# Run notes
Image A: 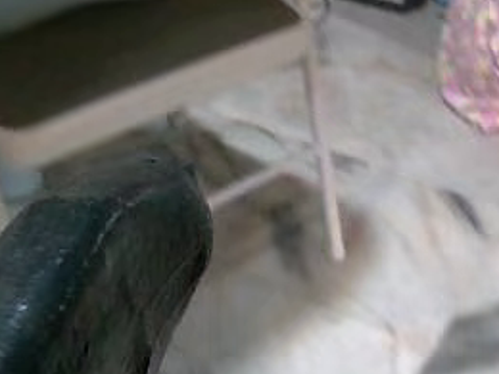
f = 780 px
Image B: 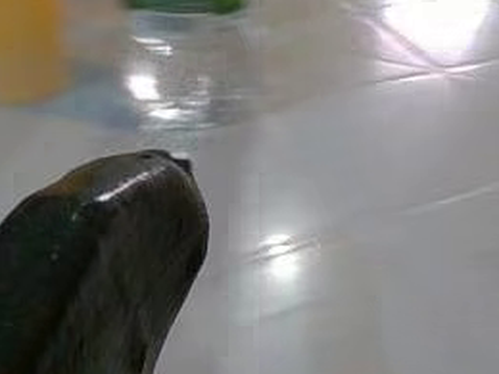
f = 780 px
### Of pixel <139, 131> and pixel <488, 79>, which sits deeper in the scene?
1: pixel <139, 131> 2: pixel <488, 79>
2

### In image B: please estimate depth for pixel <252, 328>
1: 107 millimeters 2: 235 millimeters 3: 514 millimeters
2

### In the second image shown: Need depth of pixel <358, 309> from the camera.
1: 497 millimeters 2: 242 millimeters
2

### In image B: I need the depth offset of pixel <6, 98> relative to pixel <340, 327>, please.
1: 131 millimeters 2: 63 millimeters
1

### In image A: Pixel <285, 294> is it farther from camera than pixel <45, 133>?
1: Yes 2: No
1

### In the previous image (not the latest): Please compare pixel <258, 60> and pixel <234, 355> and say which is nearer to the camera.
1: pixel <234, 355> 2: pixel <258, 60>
2

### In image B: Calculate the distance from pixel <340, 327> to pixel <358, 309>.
10 millimeters

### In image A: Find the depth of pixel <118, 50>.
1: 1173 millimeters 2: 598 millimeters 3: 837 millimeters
3

